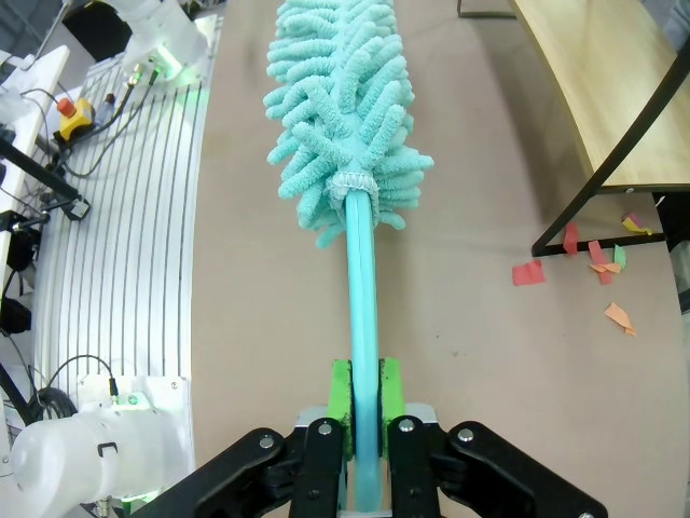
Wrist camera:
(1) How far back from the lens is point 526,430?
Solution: 349 mm
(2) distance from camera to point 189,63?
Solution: 718 mm
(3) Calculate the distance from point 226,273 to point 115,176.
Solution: 453 mm
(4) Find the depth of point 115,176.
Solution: 689 mm
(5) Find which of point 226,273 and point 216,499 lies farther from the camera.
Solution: Point 226,273
